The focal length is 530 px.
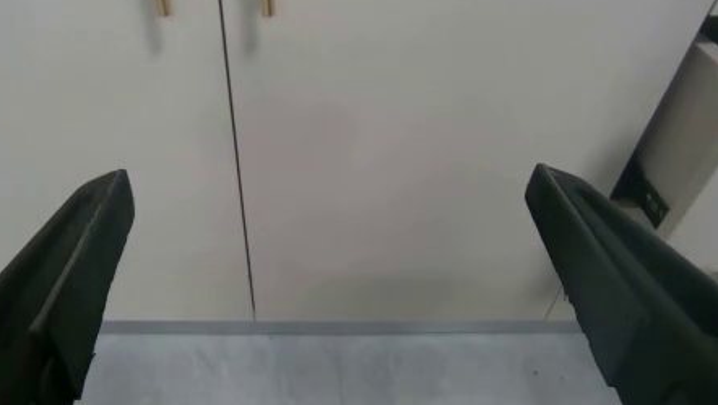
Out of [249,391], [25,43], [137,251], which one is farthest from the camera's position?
[249,391]

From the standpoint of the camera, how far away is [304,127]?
1.607 ft

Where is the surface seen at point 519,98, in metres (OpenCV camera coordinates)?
(0.141, -0.093, 0.497)

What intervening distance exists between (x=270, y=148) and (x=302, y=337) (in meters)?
0.39

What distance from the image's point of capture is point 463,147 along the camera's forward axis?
52.8 centimetres

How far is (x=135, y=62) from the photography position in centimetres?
42.6

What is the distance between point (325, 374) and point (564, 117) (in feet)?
1.54

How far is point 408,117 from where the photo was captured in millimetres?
497

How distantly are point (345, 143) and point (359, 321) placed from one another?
353 mm

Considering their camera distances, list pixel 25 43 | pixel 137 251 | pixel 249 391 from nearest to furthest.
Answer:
pixel 25 43 < pixel 137 251 < pixel 249 391

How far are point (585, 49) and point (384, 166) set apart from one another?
0.654 ft

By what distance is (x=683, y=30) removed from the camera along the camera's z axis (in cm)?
47.1

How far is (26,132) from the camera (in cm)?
46.1

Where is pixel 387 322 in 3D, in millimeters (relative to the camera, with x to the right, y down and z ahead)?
(39, 178, 795)

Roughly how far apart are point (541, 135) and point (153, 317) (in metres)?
0.51

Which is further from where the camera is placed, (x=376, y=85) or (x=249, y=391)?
(x=249, y=391)

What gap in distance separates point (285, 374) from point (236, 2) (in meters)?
0.53

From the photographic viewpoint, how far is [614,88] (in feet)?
1.65

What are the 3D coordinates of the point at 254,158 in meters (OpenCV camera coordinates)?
(-0.103, -0.043, 0.507)

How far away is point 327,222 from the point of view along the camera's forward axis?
0.58 metres

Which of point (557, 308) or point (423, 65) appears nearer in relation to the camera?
point (423, 65)

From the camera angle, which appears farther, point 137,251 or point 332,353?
point 332,353

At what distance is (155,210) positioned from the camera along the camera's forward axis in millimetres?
544
